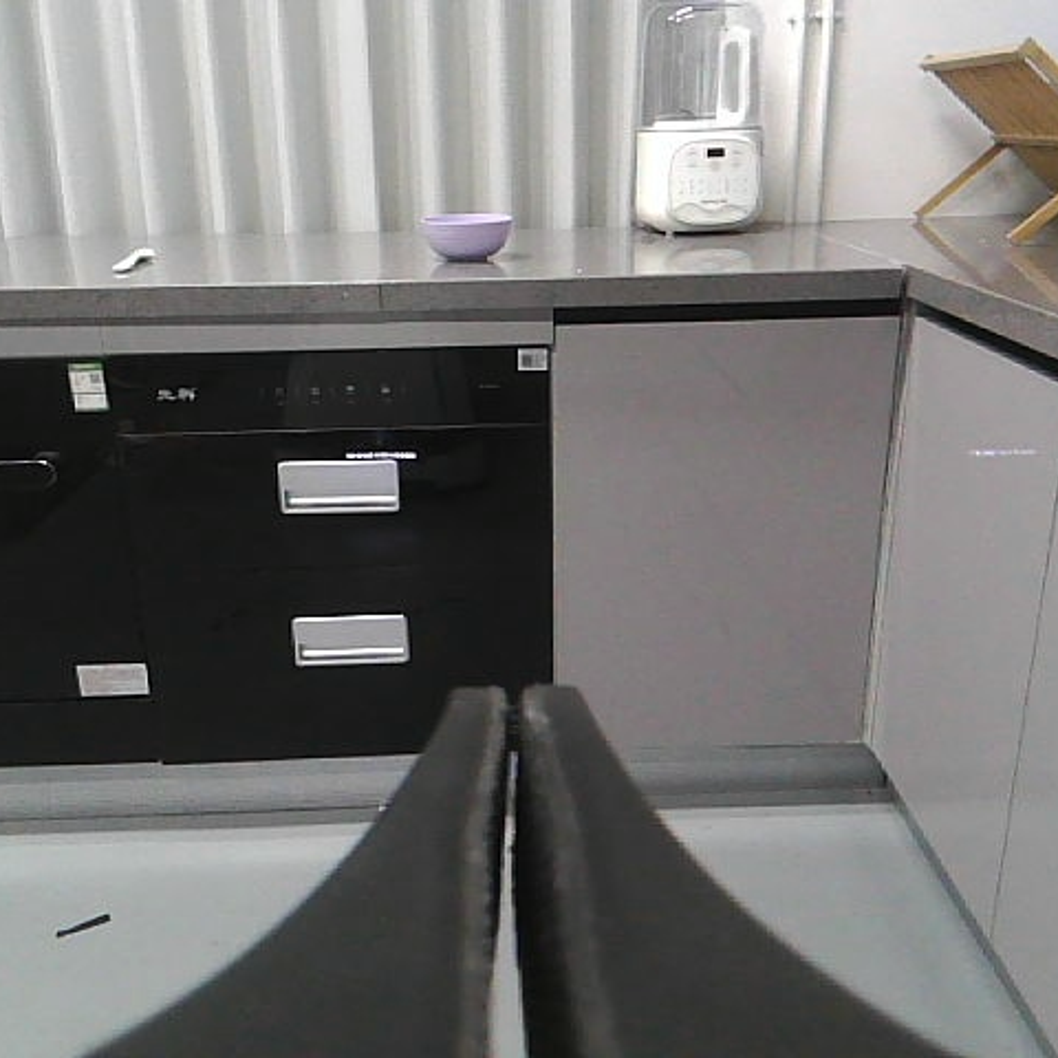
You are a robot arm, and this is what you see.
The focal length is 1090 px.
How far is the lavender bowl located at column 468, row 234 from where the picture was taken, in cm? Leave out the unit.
150.6

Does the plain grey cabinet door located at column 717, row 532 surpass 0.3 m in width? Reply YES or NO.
YES

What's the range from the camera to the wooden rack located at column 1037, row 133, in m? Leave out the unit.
1.716

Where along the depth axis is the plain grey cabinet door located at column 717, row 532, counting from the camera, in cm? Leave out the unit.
152.4

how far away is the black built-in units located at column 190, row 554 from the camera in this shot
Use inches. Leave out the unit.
59.8

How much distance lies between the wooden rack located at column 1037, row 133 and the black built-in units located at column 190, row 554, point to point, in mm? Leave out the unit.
1429

